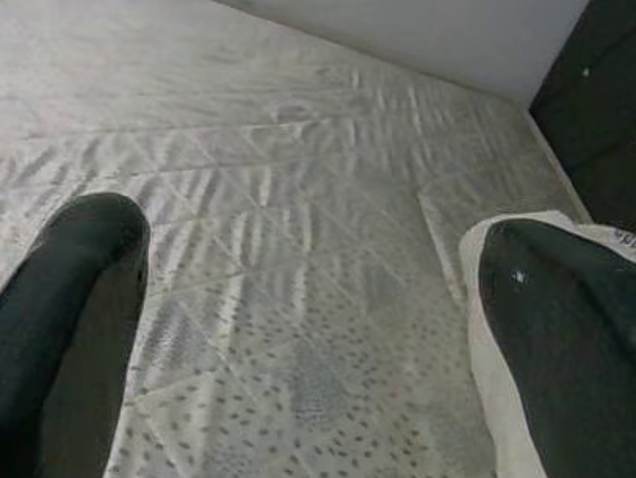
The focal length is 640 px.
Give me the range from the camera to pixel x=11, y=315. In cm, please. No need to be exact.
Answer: 7 centimetres
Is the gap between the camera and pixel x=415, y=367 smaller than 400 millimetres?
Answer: no
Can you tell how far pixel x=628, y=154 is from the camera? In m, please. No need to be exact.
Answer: 1.01 metres
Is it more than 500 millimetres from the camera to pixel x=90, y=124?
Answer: yes
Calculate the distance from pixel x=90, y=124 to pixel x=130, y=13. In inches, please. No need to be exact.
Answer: 16 inches
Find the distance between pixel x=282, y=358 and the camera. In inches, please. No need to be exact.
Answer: 24 inches
